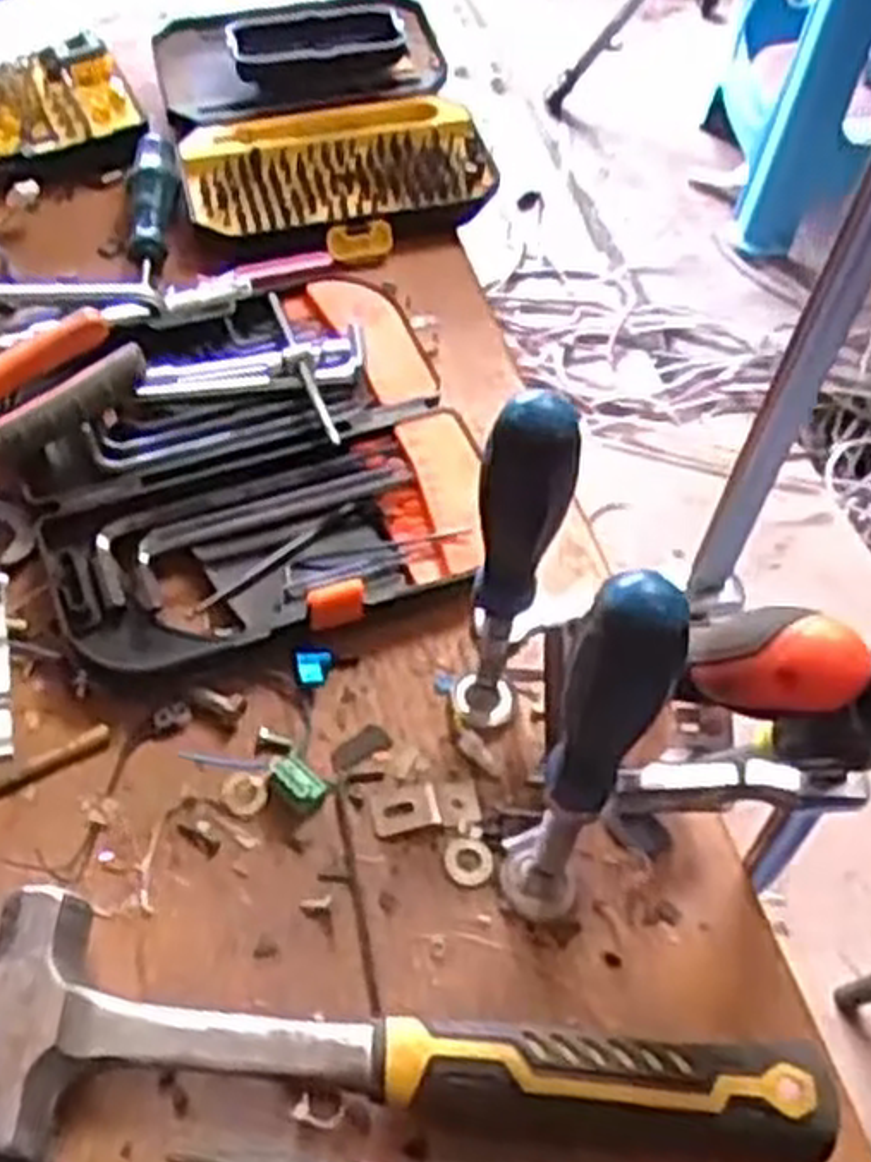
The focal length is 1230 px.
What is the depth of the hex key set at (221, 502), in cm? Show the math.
Edges: (40, 563), (460, 416)
Actual size: about 21.7 cm
Size in pixels = sqrt((460 - 40)^2 + (563 - 416)^2) = 445 px
Depth = focal length * actual size / size in pixels = 1230 * 21.7 / 445 = 60.0 cm
